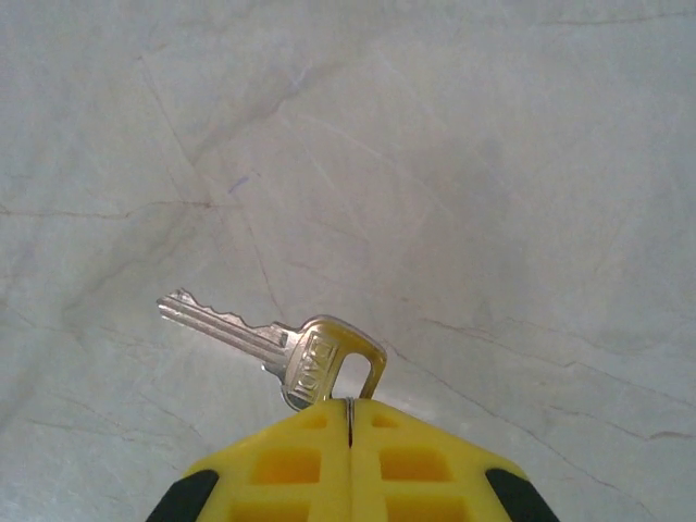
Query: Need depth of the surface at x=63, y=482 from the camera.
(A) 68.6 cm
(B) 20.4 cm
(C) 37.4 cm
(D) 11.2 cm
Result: B
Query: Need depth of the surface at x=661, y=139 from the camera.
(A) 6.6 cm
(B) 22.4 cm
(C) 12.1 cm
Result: C
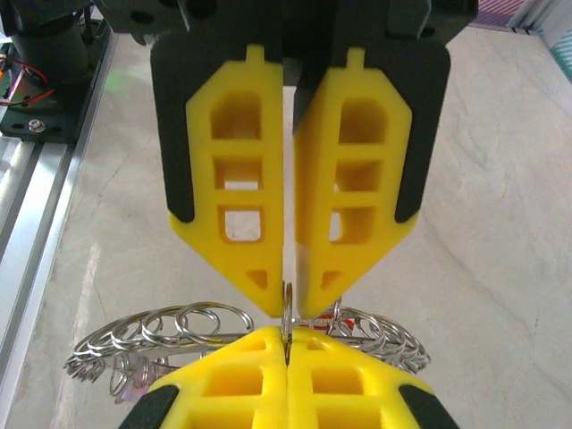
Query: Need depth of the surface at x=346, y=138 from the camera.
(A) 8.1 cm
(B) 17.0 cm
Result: A
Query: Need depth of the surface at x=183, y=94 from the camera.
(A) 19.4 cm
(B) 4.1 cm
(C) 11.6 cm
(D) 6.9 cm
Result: D
